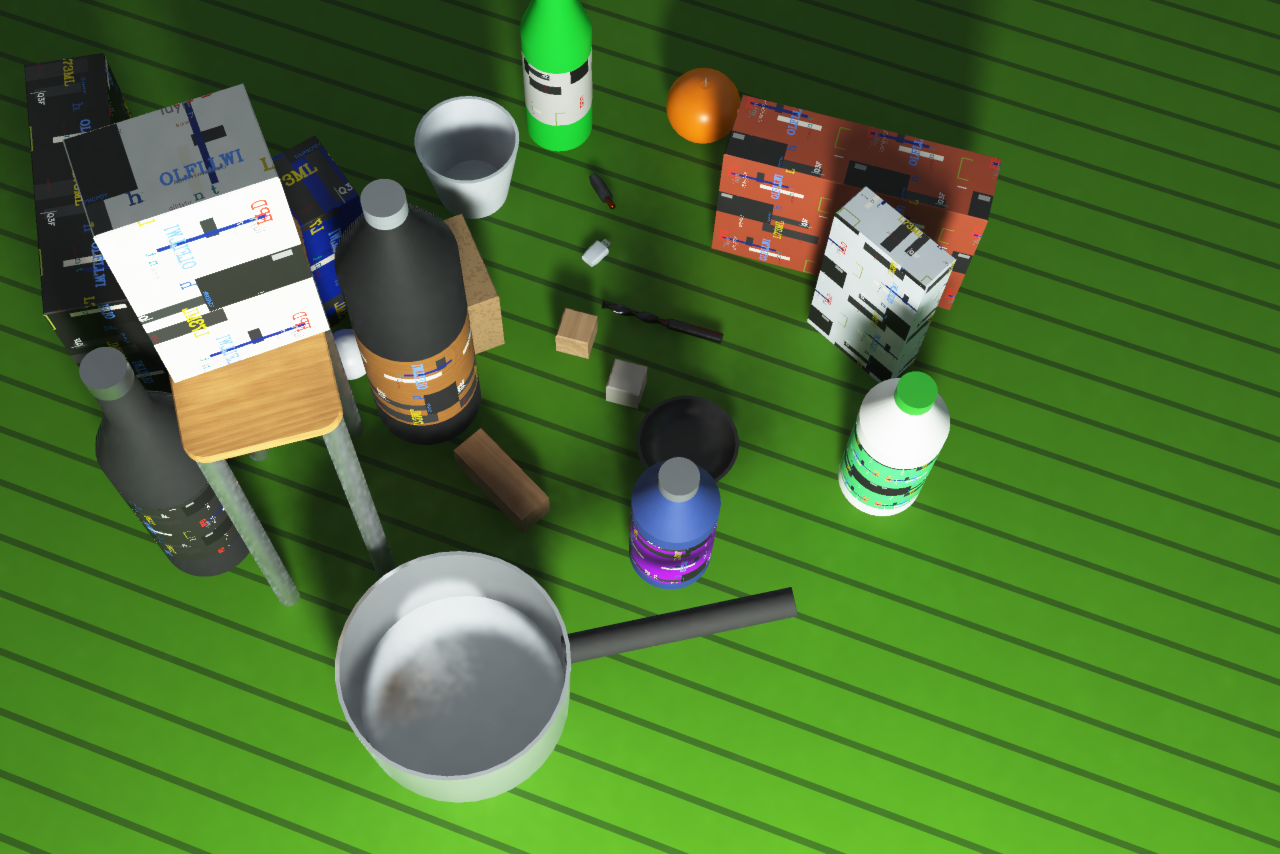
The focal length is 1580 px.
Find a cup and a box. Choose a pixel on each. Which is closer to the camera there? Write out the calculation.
Cup: at (468, 153), depth ≈ 141.6 cm
Box: at (825, 170), depth ≈ 125.8 cm
Compare the depths: 125.8 < 141.6
Closer to the camera: box
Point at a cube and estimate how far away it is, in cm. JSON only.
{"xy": [626, 383], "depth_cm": 131.0}
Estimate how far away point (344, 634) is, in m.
1.148
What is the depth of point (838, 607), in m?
1.265
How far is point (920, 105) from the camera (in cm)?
146.5
